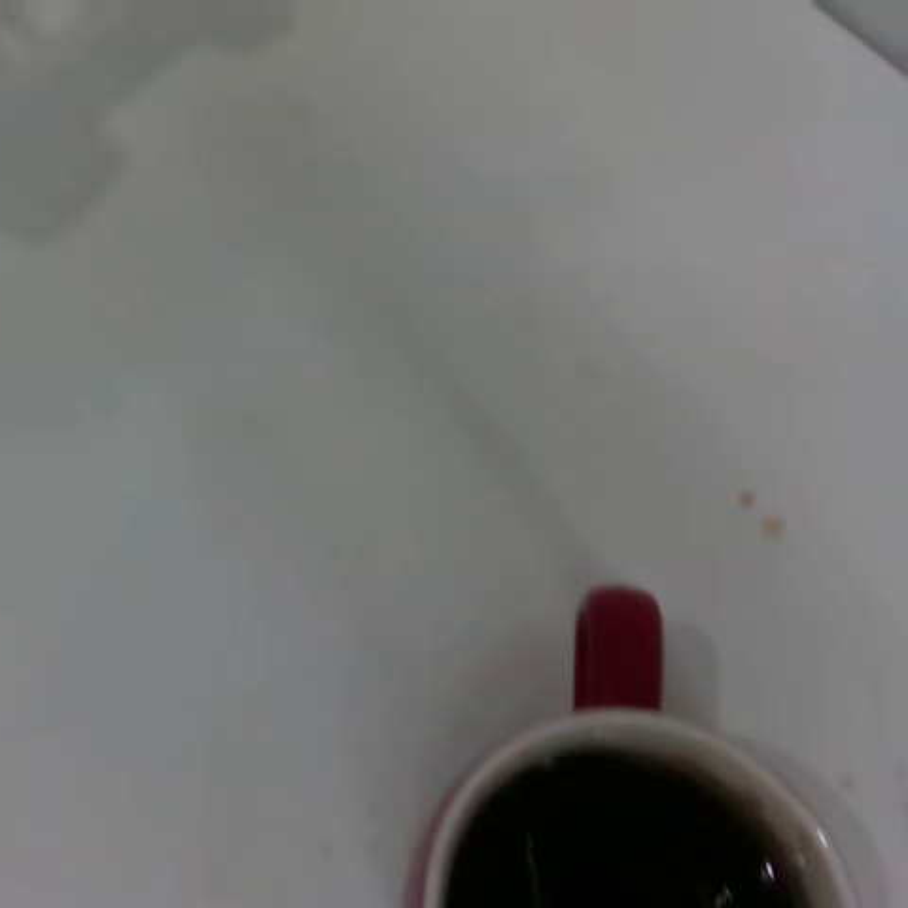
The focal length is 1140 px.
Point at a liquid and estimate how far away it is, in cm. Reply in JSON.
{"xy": [594, 827], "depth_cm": 25.3}
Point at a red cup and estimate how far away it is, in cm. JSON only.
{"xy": [619, 634], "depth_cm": 26.3}
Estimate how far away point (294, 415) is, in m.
0.363
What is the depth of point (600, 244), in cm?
37.7
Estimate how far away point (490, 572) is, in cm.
33.4
